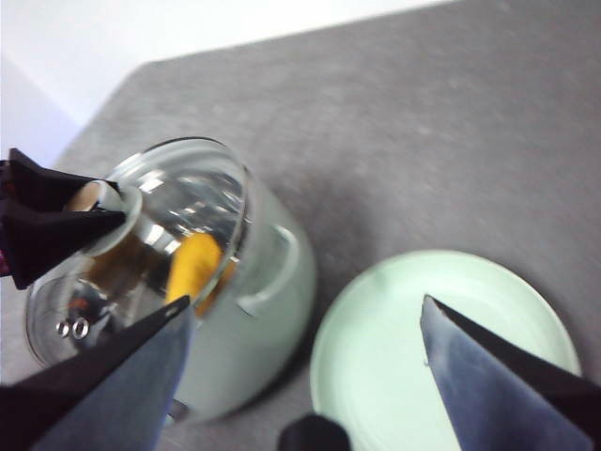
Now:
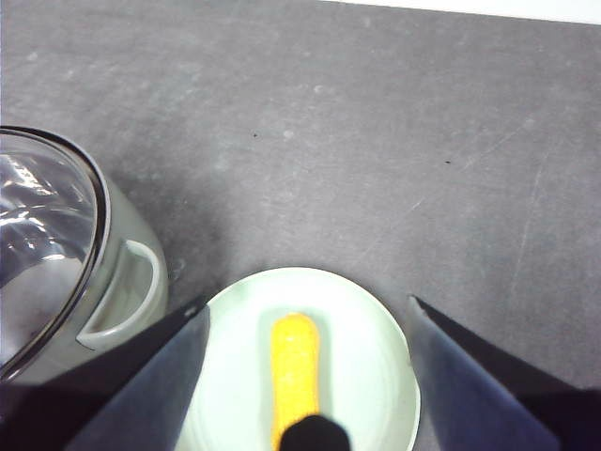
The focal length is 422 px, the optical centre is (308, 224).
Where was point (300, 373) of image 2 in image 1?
hidden
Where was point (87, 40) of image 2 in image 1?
[254, 87]
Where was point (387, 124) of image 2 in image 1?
[533, 102]
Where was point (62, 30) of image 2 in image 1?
[235, 83]
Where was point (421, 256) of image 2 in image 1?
[580, 234]
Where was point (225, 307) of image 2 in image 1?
[367, 293]
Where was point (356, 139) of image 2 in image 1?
[497, 123]
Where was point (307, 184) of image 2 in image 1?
[445, 175]
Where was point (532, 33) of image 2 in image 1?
out of view
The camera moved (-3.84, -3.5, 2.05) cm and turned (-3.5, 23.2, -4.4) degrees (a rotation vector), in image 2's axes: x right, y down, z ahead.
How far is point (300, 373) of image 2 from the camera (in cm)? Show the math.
Same point in image 1: hidden, so can't triangulate
Estimated depth ≈ 32.1 cm
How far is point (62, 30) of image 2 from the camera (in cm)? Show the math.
Same point in image 1: (235, 83)
Lens distortion: small
With the camera's turn undone = (235, 83) rotated by (3.5, -23.2, 4.4) degrees = (45, 13)
Parallax in x = 45 - 62 = -17 px
Pixels from centre = 45 - 308 = -263 px
Depth = (focal length · move right - pixels from centre · move ahead) / parallax = (422 · (-3.84) - (-263) · 2.05) / (-17) = (-1620.48 - (-539.15)) / (-17) = -1081.33 / (-17) = 63.6 cm
